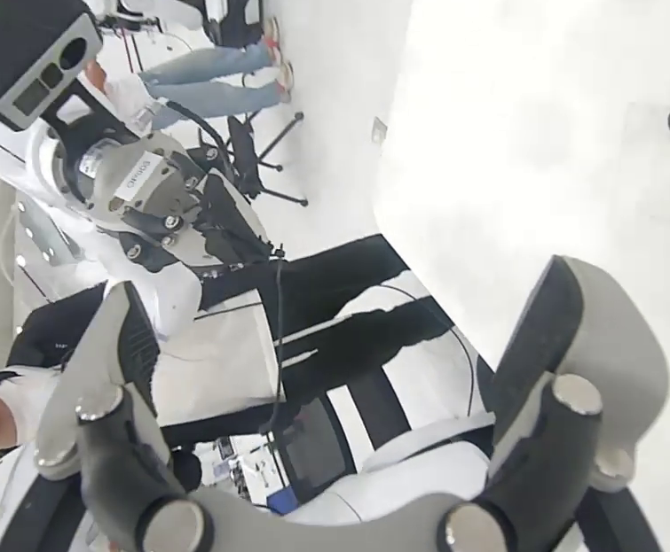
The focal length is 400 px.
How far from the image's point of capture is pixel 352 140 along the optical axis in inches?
79.19

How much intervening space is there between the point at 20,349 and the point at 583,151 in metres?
1.04

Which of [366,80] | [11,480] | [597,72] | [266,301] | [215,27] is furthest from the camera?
[215,27]

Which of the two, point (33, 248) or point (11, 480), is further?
point (33, 248)

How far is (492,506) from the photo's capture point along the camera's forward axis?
66mm

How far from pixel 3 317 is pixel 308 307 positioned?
5.75 m

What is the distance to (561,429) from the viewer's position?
7.2 cm

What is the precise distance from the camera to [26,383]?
803 mm

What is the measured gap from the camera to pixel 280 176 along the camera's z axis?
128.68 inches

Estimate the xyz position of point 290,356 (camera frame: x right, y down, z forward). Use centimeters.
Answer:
(-11.2, 19.8, 100.0)

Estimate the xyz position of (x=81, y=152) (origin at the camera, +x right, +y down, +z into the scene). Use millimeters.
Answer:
(-155, -76, 234)

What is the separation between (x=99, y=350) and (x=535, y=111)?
0.39m

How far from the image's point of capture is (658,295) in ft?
1.02

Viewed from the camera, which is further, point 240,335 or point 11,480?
point 240,335

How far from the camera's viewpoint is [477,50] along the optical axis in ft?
1.26

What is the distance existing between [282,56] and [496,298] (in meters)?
2.55

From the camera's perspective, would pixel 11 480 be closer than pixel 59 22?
No

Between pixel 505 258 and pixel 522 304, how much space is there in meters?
0.05

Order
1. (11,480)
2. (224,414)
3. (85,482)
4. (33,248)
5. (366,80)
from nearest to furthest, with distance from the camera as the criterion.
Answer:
(85,482), (11,480), (224,414), (366,80), (33,248)

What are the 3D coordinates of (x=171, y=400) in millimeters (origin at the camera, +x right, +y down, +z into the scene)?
(-347, 262, 846)

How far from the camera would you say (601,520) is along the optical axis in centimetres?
7.6

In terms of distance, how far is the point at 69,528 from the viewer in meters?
0.07

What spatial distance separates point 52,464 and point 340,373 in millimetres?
1009
